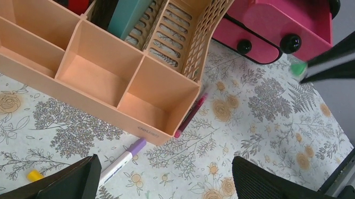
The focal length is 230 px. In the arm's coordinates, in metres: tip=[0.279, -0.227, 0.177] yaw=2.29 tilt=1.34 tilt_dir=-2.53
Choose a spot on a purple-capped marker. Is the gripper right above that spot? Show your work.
Purple-capped marker: pixel (122, 156)
Going straight down, the gripper lands at: (107, 195)
Offset right in the picture ≈ 0.012 m
Offset up in the picture ≈ 0.050 m
Picture right, in the arm's axes = (cos(yaw), sin(yaw)) = (cos(2.29), sin(2.29)) = (-0.659, 0.752)
Picture up, in the arm's axes = (-sin(yaw), cos(yaw)) = (-0.752, -0.659)
Move = offset right × picture right + offset up × picture up = 0.012 × (-0.659, 0.752) + 0.050 × (-0.752, -0.659) = (-0.046, -0.024) m
New position = tip + move = (0.279, -0.227) + (-0.046, -0.024) = (0.233, -0.251) m
Distance to move = √((-0.046)² + (-0.024)²) = 0.052 m
Lined up (within 0.02 m)? 0.052 ≥ 0.02, so no
